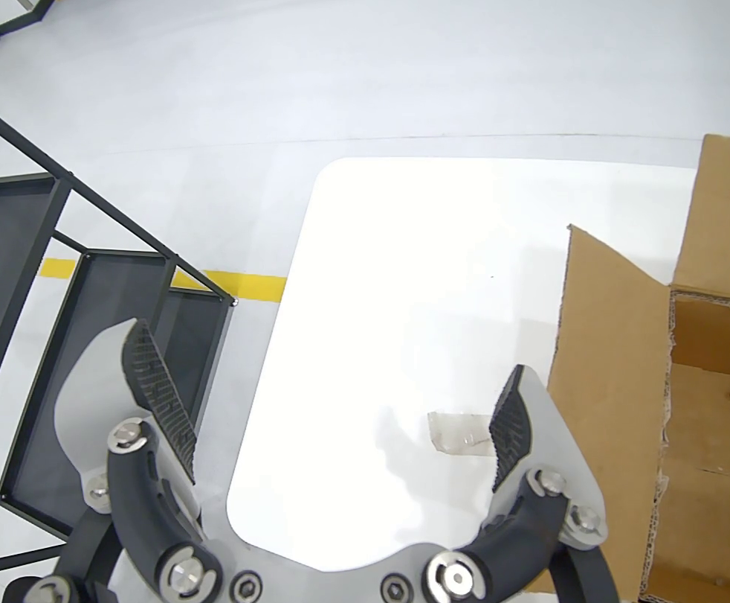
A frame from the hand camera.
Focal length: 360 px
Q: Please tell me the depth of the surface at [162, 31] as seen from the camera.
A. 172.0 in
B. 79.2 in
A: B
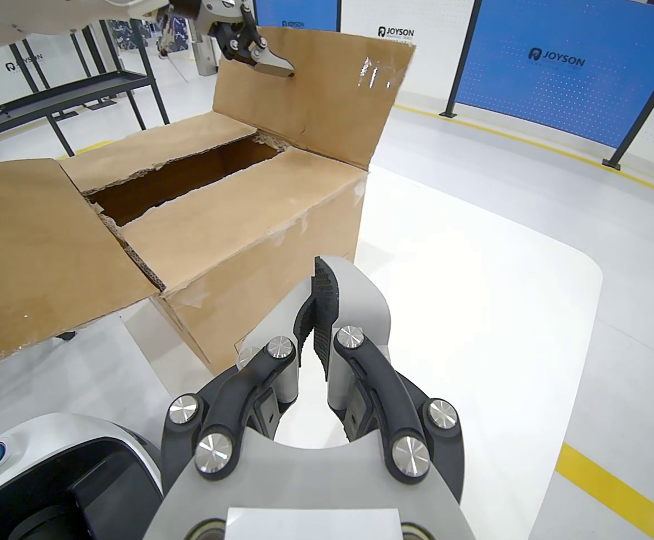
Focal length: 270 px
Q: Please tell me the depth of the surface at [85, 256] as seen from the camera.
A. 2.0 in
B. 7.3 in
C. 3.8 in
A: B
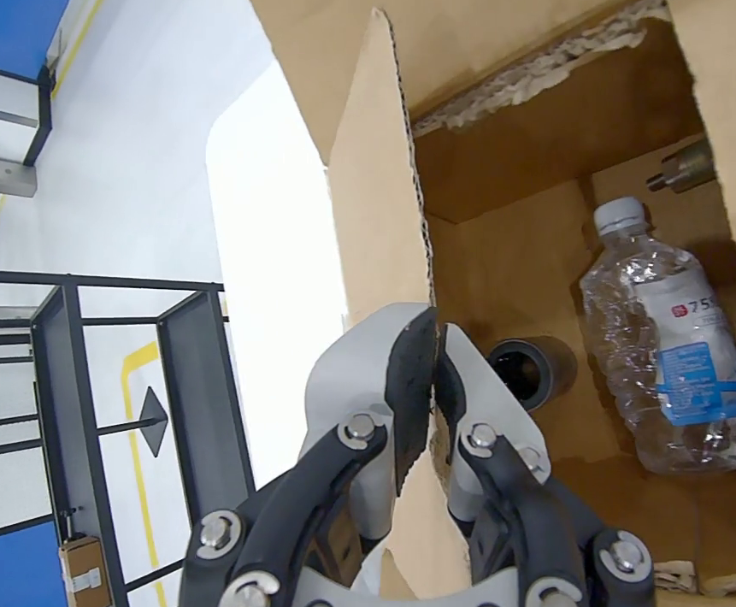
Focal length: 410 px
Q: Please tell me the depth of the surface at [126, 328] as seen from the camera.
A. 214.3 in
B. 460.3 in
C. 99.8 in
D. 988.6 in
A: C
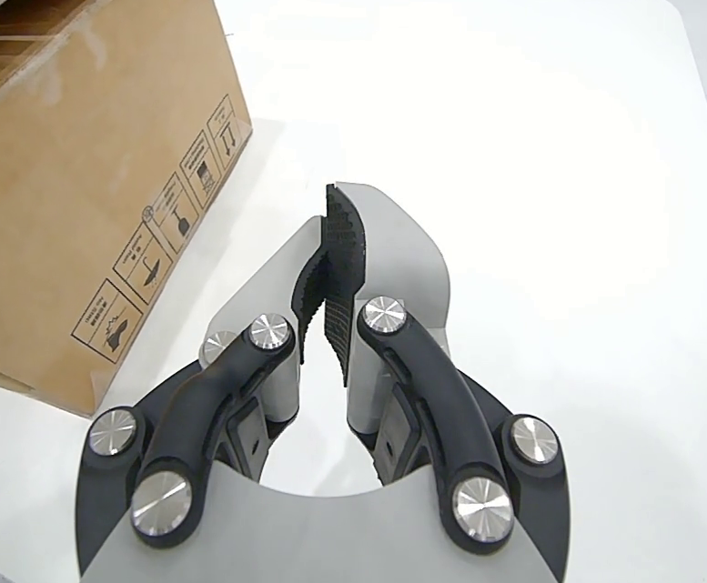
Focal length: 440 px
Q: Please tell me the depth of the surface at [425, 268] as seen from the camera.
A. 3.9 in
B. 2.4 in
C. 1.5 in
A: A
